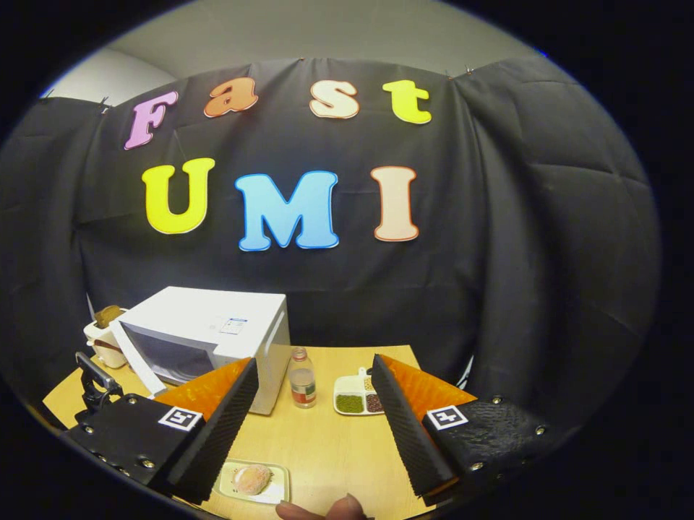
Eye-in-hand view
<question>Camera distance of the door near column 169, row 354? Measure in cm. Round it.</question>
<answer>47 cm, roughly.</answer>
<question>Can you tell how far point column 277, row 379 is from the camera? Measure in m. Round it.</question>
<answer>Estimated at 0.48 m.</answer>
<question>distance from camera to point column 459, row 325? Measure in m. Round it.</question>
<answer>Approximately 0.81 m.</answer>
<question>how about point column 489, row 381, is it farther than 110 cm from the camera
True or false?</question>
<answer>false</answer>
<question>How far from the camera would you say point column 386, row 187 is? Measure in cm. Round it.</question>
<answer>Its depth is about 71 cm.</answer>
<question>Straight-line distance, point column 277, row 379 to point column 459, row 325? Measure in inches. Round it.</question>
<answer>Best guess: 27 in.</answer>
